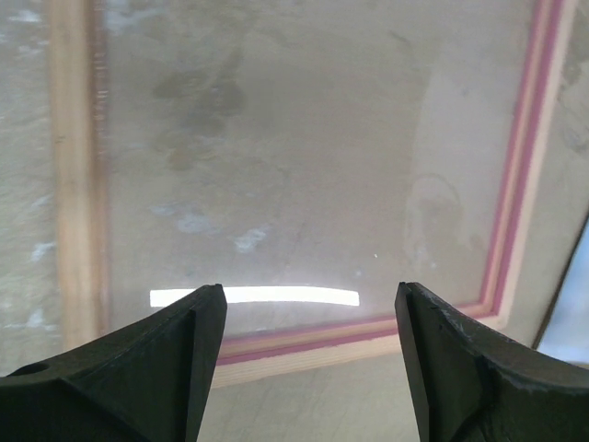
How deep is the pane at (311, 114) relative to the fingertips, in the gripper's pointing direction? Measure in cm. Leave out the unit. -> 13
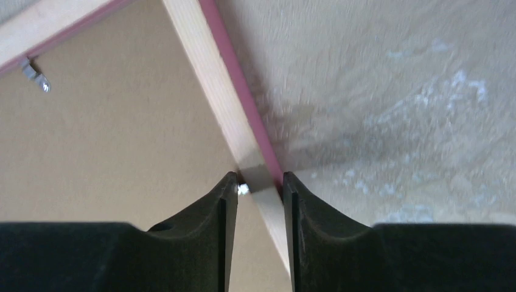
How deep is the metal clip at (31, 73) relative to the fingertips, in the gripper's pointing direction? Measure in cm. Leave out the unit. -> 6
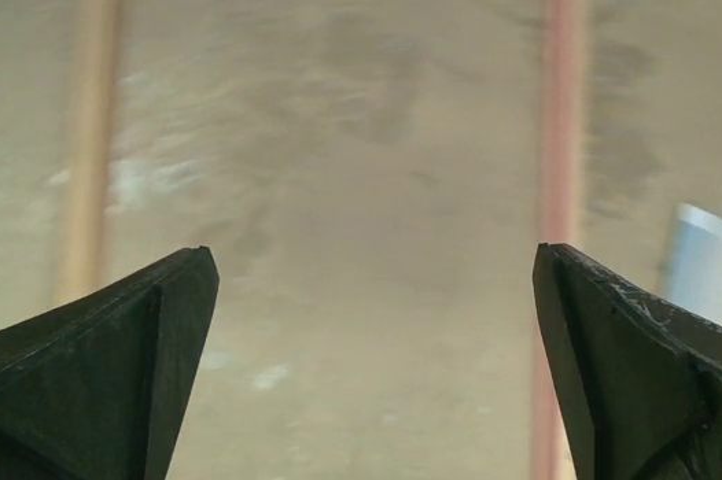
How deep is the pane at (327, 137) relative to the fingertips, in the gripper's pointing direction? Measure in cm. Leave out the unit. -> 19
